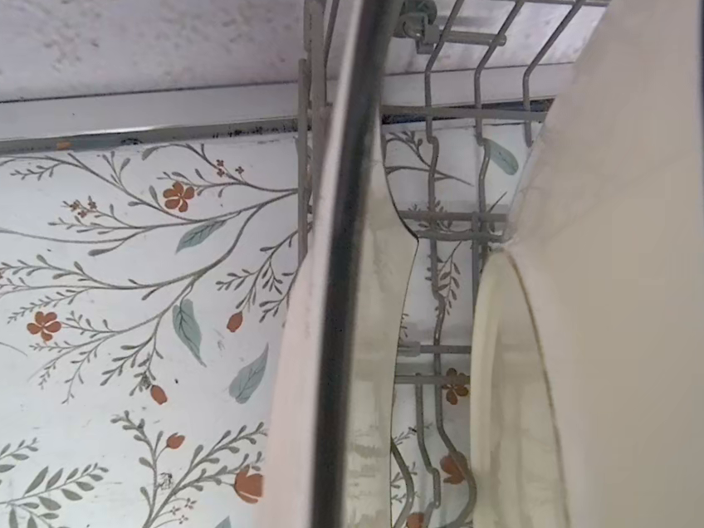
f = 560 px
So how far away from us is pixel <54, 170> in this picture?
[A] 21.4 in
[B] 11.3 in
B
So how far away from us is pixel <621, 4> in this picture?
[A] 4.2 in
[B] 0.4 in
[C] 0.9 in
[D] 1.9 in
A
So how far away from us is pixel <272, 362> in this picture?
[A] 11.0 in
[B] 6.3 in
[C] 33.7 in
[D] 19.2 in
A
So how far away from us is pixel <102, 459> in this picture?
[A] 9.9 in
[B] 18.6 in
A
So how far away from us is pixel <459, 495> in this picture?
[A] 22.6 in
[B] 46.9 in
[C] 97.6 in
[D] 10.9 in
D
So how far away from us is pixel <61, 118> in this picture?
[A] 2.8 in
[B] 5.8 in
[C] 12.0 in
[D] 1.3 in
C
